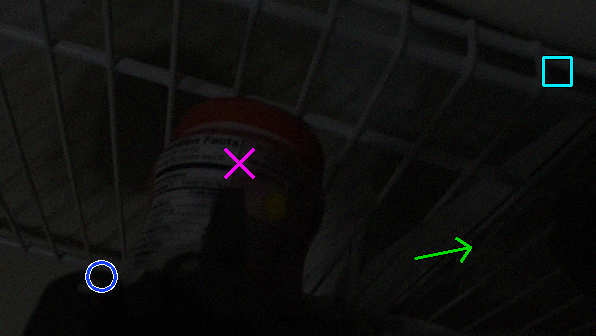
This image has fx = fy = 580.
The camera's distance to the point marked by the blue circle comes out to 10.9 centimeters.
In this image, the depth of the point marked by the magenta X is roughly 20.2 centimeters.
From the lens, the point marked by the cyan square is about 20.7 centimeters away.
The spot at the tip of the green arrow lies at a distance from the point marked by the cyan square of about 12.3 centimeters.
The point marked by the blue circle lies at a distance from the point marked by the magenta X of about 9.7 centimeters.
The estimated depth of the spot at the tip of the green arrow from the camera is 30.4 centimeters.
